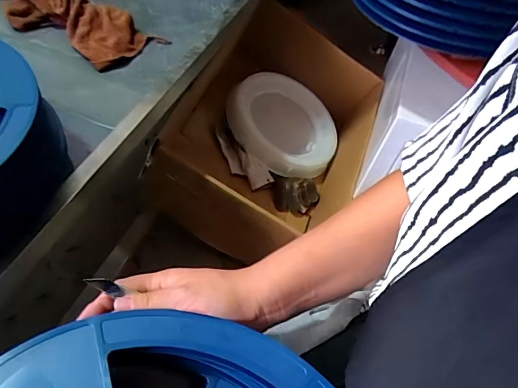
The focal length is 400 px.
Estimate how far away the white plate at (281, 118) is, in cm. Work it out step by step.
Endpoints: (235, 87), (329, 162)
Actual span ~ 34.9 cm
Span in the image = sqrt((329 - 235)**2 + (162 - 87)**2) = 120 px
Depth = focal length * actual span / span in the image = 400 * 34.9 / 120 = 116.3 cm
